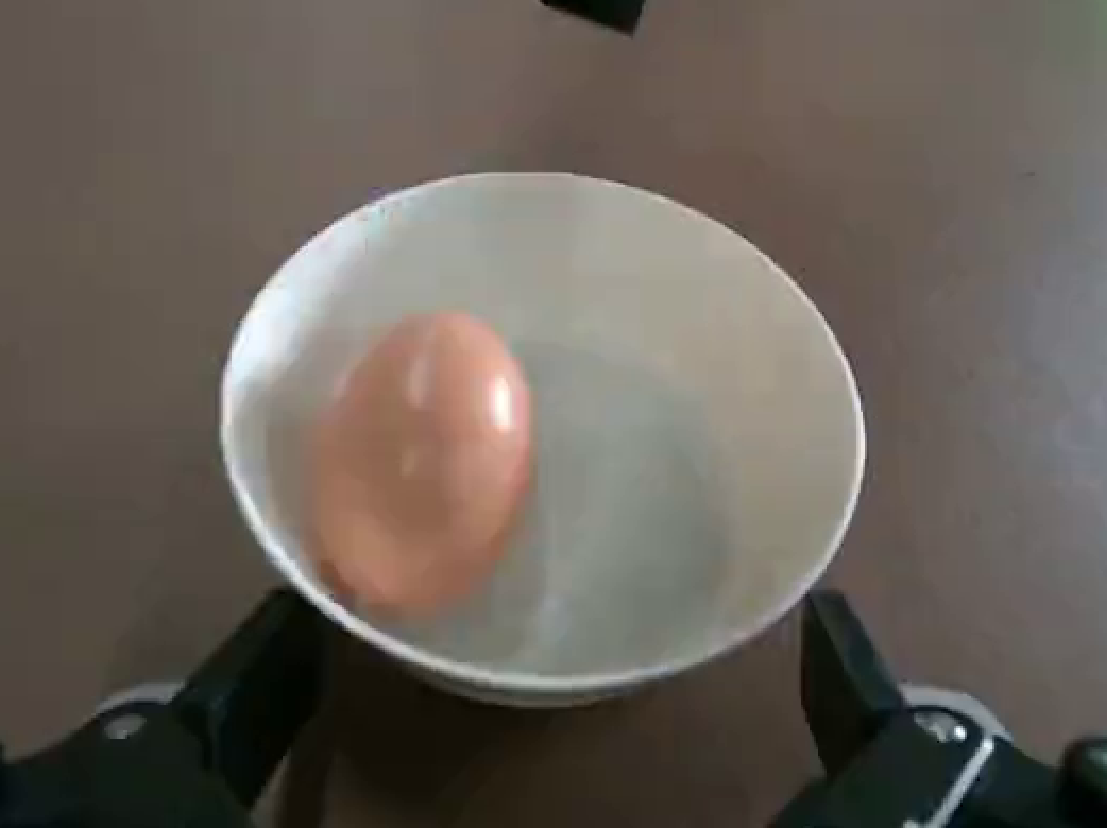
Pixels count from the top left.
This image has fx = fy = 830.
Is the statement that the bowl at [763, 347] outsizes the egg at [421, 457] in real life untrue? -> no
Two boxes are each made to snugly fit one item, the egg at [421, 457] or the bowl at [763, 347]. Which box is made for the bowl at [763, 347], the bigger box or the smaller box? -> the bigger box
